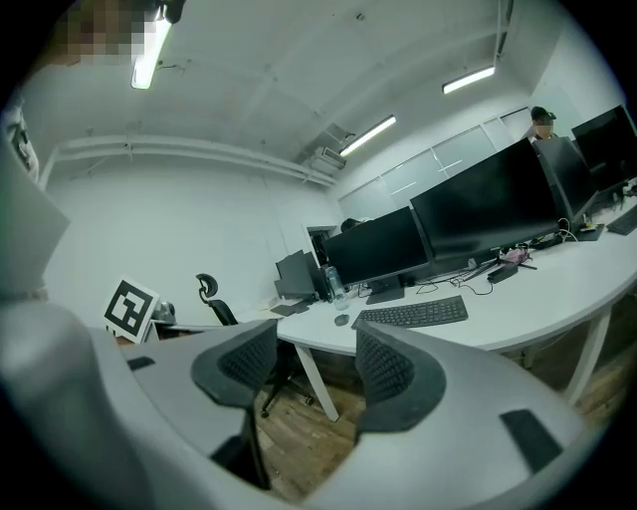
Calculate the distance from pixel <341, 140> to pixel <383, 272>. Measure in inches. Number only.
122.7
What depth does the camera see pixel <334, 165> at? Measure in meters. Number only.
3.314
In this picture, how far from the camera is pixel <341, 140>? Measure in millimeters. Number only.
2757
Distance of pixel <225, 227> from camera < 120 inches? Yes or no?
Yes
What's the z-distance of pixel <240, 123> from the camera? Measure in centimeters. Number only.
182.8
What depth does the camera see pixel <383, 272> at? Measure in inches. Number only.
30.8
